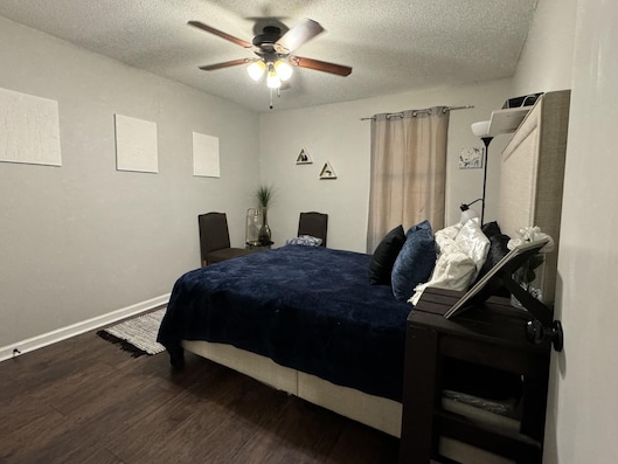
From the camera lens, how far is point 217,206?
4.10m

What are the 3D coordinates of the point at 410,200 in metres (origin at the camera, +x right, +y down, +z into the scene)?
(1.31, -0.42, 3.63)

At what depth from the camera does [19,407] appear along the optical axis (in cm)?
181

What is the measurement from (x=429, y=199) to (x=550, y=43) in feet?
6.87

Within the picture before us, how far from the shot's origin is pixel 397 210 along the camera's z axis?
3.71 m

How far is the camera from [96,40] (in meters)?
2.40

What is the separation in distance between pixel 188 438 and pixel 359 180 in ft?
10.8

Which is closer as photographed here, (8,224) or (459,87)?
(8,224)

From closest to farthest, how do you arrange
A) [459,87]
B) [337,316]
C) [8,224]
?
1. [337,316]
2. [8,224]
3. [459,87]

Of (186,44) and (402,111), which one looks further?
(402,111)

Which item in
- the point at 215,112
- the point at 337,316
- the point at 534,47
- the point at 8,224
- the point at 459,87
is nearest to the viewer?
the point at 337,316

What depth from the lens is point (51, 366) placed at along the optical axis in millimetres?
2219

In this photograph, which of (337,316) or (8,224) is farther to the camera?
(8,224)

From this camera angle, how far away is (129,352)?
2.41 m

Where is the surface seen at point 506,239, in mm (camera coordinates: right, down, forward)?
(1189, 35, 1700)

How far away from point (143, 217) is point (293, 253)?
1.72 metres

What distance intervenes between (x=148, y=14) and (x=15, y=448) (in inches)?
107

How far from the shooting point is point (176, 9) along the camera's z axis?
1965mm

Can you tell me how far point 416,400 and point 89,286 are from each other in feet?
9.86

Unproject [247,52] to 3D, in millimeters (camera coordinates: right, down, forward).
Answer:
(-566, -1671, 2573)

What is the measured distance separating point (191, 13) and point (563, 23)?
2.26 metres

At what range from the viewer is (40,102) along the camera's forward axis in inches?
91.5

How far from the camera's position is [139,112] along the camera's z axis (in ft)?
9.94
